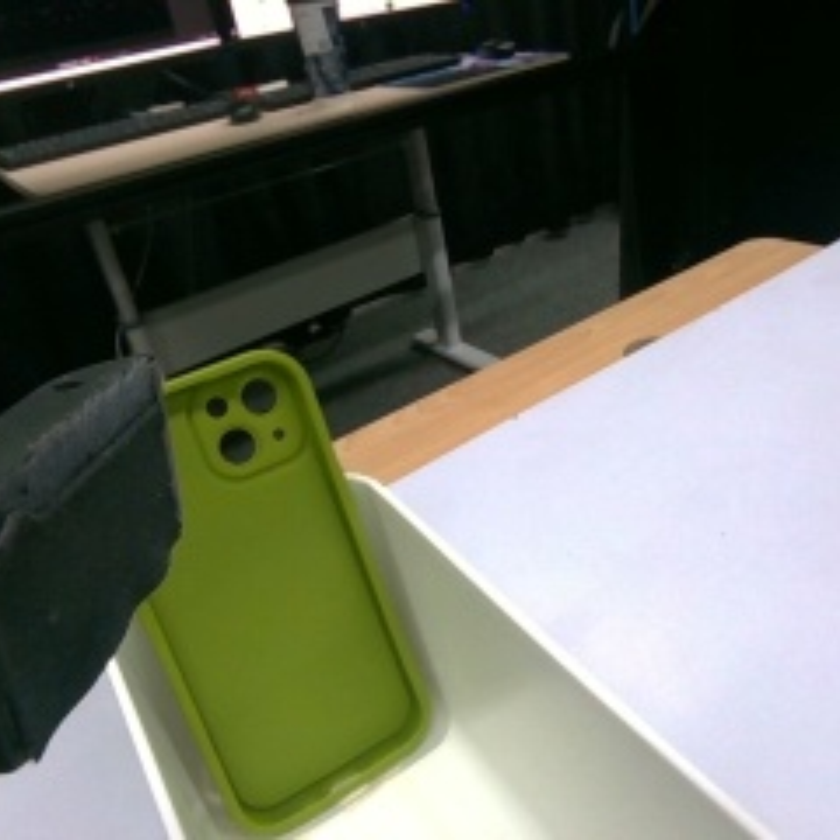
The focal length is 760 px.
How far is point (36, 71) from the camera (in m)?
1.315
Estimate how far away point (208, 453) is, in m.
0.248
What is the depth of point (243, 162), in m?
1.041
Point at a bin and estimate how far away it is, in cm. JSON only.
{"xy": [551, 736], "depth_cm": 20.6}
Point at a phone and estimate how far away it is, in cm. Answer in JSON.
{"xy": [285, 614], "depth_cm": 25.8}
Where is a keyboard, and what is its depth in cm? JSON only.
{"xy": [131, 134], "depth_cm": 128.8}
